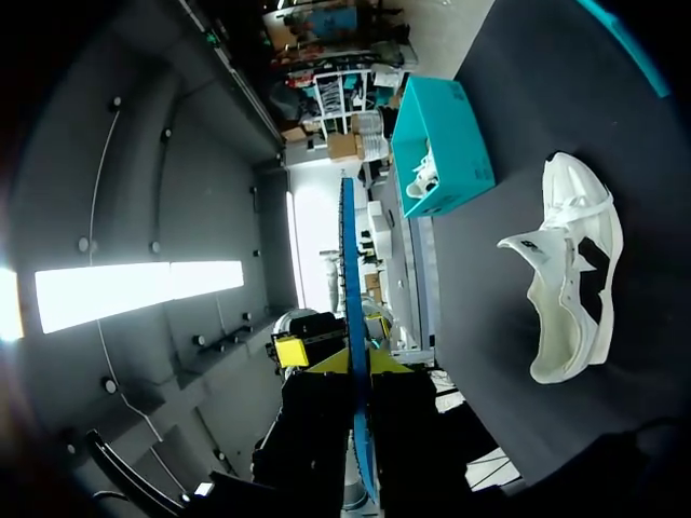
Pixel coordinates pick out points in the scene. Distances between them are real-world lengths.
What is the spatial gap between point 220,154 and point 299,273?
3053 millimetres

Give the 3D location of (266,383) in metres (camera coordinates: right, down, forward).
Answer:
(-2.007, 2.507, 4.066)

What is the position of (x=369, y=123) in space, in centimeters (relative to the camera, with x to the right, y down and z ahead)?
(11.8, -181.2, 248.3)

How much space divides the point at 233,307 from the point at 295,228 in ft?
7.329

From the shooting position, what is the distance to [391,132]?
1.383 metres

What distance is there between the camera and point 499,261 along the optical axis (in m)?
0.440

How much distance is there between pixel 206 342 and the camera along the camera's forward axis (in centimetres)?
260.8

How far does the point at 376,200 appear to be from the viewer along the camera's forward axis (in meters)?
4.233

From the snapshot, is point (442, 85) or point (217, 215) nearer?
point (442, 85)

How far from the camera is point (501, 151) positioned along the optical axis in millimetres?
348

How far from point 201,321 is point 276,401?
288.3 centimetres

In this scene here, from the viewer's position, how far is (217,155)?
3.142 m

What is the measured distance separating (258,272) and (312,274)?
1229mm

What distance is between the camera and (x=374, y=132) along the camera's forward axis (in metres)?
2.495

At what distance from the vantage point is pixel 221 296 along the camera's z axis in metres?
3.222

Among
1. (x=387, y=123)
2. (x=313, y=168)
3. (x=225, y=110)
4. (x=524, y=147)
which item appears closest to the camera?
(x=524, y=147)

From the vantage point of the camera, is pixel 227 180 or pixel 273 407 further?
pixel 273 407

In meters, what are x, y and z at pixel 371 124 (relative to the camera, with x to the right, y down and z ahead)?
(0.145, -1.794, 2.482)

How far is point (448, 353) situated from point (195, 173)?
3.837m

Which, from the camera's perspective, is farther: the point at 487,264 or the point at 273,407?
the point at 273,407

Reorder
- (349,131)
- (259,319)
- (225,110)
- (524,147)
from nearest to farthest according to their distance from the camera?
(524,147) < (225,110) < (349,131) < (259,319)

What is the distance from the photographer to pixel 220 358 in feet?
7.809

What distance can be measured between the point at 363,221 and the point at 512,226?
4059 millimetres
